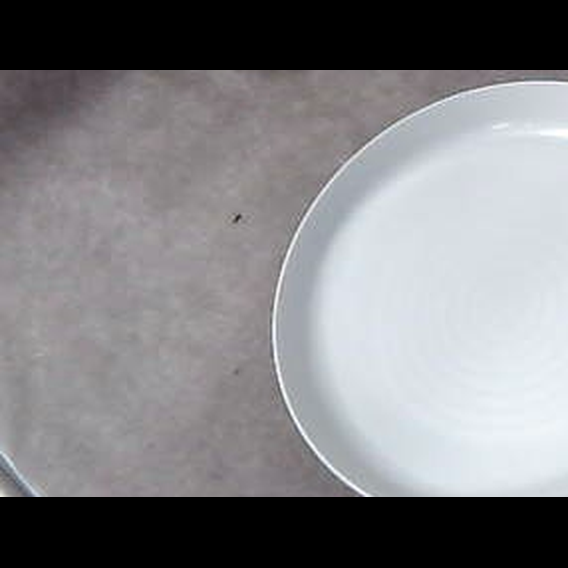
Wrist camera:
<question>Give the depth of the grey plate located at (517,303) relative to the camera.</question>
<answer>13.6 in.</answer>
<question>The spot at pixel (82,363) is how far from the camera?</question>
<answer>17.1 in.</answer>
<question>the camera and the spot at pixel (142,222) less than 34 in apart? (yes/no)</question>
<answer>Yes.</answer>
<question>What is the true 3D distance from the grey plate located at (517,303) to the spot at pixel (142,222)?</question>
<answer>7.8 in.</answer>
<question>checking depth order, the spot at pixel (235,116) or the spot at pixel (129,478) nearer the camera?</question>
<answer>The spot at pixel (129,478).</answer>
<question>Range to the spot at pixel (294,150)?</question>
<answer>17.0 in.</answer>
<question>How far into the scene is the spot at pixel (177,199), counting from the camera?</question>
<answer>17.8 in.</answer>
